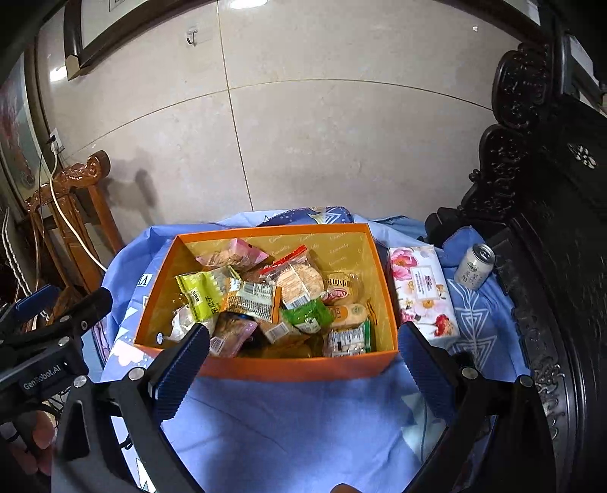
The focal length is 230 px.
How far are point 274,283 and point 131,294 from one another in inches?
15.75

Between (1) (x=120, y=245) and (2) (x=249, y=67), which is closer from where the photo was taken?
(2) (x=249, y=67)

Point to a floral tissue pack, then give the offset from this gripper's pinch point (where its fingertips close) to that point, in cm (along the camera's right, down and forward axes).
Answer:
[421, 290], offset (17.0, 1.1, 18.2)

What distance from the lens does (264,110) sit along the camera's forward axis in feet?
1.164

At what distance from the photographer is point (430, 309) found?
288 mm

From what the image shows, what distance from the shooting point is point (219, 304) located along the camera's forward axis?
306mm

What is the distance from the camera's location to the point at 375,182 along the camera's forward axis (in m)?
0.444

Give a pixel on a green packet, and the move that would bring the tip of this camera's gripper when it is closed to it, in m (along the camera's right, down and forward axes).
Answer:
[309,316], offset (0.005, 0.040, 0.171)

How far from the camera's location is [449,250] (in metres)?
0.408

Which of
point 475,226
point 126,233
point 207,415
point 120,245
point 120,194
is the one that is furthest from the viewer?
point 126,233

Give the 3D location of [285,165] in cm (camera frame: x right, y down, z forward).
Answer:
(-3.9, -18.3, 44.0)

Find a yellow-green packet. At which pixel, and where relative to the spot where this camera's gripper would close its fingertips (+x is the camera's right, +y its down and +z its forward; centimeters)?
[199, 292], offset (-14.7, 1.1, 17.2)

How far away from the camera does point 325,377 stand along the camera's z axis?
0.287 meters

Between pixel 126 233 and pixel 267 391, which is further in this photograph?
pixel 126 233

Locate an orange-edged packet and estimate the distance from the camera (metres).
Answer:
[250,298], 0.313 metres

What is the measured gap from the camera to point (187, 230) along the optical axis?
51.5 cm

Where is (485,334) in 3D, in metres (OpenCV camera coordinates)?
(0.328, 0.138, 0.314)

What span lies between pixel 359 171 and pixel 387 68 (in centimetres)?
21.4

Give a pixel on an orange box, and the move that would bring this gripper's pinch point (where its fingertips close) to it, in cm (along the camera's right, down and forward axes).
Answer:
[288,370], offset (-2.1, 9.5, 12.3)

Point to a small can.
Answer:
[474,267]

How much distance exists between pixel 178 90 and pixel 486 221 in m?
0.659

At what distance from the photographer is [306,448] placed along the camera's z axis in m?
0.242

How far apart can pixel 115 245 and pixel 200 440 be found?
45.7cm
